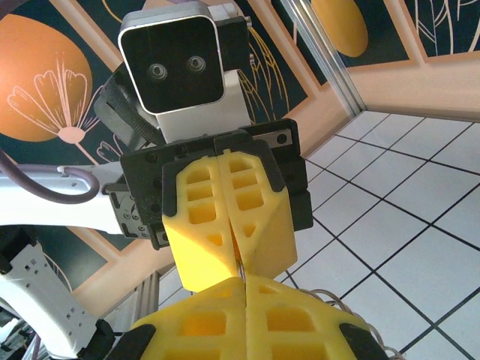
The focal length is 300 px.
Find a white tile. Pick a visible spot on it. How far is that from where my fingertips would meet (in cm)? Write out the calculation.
Where the fingertips would meet: at (246, 292), depth ≈ 9.3 cm
White tile: at (436, 271), depth ≈ 34.8 cm
Forward = object depth − fingertip depth = 34.8 − 9.3 = 25.5 cm
Right of the fingertips ≈ 23.1 cm
Down from the fingertips ≈ 7.1 cm
Straight-line distance = √(forward² + right² + down²) = √(25.5² + 23.1² + 7.1²) = 35.1 cm
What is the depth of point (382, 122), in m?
0.668
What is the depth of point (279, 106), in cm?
78.3
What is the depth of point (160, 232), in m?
0.183
